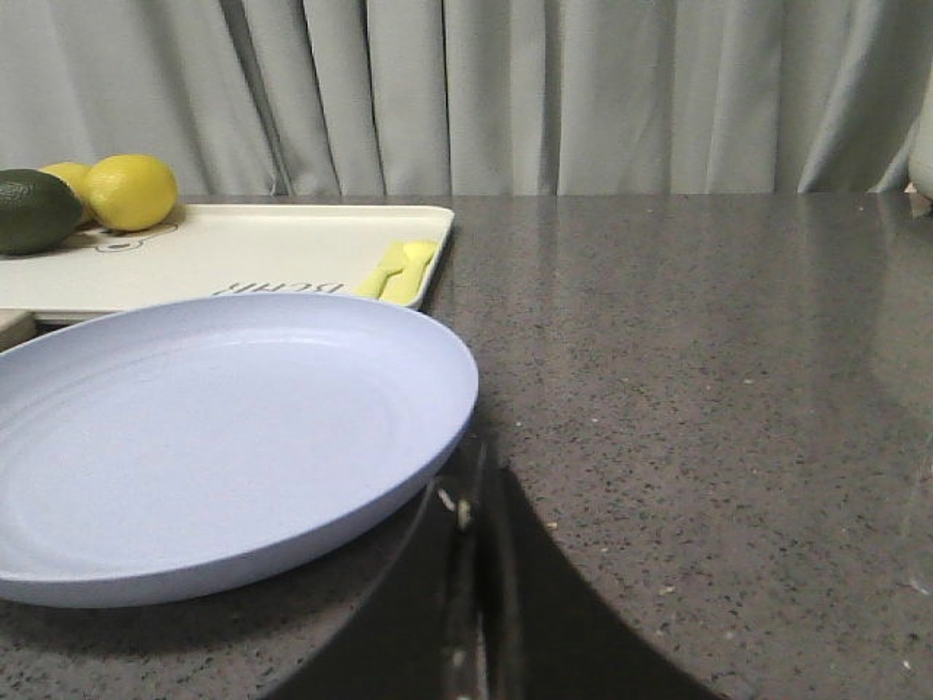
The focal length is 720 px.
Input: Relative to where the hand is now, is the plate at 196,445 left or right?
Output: left
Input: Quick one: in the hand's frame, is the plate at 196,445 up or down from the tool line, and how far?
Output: 8.4 cm down
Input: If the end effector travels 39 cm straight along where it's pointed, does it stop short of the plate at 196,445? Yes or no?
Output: no
